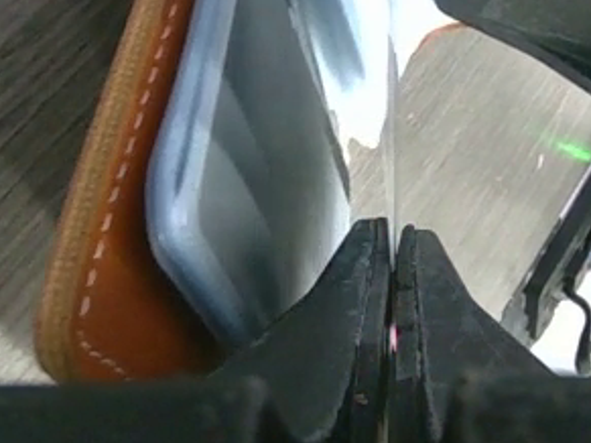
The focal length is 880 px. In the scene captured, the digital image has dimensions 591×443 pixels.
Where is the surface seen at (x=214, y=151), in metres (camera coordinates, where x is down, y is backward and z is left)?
(-0.009, -0.108, 0.010)

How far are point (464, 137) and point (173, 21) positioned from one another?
0.187 metres

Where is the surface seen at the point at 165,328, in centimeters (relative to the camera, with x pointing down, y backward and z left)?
(1.2, -10.5, 1.4)

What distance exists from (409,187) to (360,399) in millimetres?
190

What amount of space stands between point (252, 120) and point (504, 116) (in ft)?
0.684

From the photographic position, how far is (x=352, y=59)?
173mm

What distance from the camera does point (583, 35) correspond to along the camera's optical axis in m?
0.193

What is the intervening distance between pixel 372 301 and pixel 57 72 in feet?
0.188

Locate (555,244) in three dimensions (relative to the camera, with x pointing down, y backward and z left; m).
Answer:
(0.013, -0.480, -0.145)

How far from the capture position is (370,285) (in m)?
0.107

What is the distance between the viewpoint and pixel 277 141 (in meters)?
0.129

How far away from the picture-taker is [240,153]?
117mm

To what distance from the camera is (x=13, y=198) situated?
0.433ft

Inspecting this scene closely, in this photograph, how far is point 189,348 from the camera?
0.363 ft

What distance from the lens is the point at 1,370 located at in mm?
149

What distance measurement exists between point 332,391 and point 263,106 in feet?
0.191

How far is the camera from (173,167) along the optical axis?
10.0 centimetres
